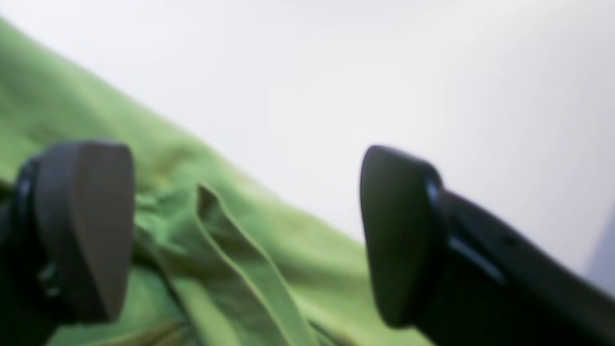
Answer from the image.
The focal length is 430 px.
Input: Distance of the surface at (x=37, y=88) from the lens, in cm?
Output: about 16.1 cm
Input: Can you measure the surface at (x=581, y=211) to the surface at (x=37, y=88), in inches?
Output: about 12.0 in
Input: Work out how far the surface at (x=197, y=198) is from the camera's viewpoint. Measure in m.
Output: about 0.149 m
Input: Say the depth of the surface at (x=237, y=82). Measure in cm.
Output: about 20.2 cm
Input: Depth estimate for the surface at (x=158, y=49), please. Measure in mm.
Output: about 189 mm
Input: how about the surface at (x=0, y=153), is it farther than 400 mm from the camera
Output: no
